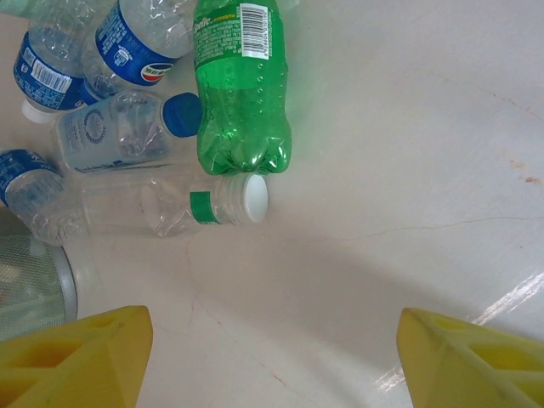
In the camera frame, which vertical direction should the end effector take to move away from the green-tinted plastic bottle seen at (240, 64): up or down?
down

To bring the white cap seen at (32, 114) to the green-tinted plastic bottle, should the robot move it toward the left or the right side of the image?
right

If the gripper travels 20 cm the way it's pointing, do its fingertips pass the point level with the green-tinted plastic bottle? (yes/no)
Yes

